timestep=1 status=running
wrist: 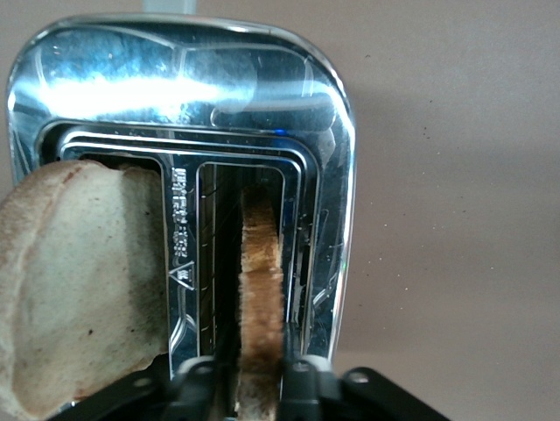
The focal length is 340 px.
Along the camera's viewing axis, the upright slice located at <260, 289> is 5 in out.
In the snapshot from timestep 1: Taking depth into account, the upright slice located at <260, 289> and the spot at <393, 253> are 10 in apart.
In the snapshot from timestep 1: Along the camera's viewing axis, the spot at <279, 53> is 5 in out.
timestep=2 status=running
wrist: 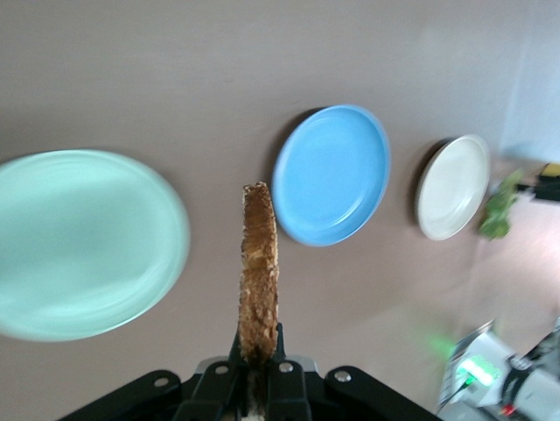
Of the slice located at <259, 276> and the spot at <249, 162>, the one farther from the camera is the spot at <249, 162>.
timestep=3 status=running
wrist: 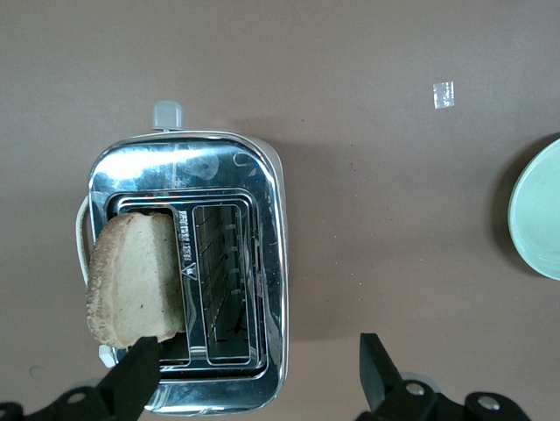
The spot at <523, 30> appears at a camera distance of 16 in.
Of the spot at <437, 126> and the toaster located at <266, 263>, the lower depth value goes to the toaster located at <266, 263>.
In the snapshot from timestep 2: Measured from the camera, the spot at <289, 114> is 17 in away.
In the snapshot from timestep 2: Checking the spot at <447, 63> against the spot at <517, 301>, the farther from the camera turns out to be the spot at <517, 301>.
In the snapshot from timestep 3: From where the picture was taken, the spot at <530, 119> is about 17 in away.
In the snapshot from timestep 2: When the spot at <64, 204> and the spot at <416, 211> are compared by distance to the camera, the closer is the spot at <64, 204>.
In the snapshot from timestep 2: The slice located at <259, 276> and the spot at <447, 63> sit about 23 in from each other.
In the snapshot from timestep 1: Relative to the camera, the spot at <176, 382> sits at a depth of 5 in.
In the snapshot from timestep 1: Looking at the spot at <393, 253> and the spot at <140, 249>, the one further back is the spot at <393, 253>.
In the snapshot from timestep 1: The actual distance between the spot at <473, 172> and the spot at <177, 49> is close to 12 in.
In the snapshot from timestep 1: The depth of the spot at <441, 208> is 13 in.
